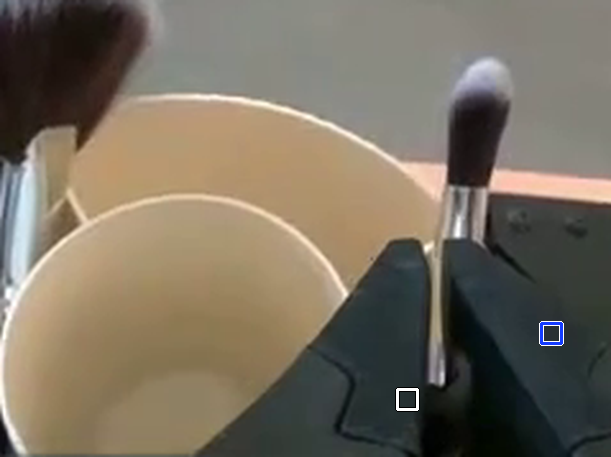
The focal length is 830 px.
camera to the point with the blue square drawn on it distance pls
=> approx. 3.1 inches
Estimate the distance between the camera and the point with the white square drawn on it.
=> approx. 2.6 inches
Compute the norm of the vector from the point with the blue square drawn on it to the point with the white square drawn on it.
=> approx. 0.7 inches
